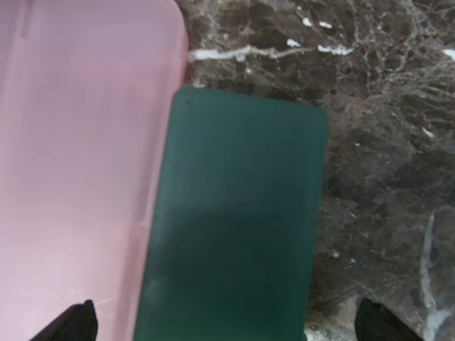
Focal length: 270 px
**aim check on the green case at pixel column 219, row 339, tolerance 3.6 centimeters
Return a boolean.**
true

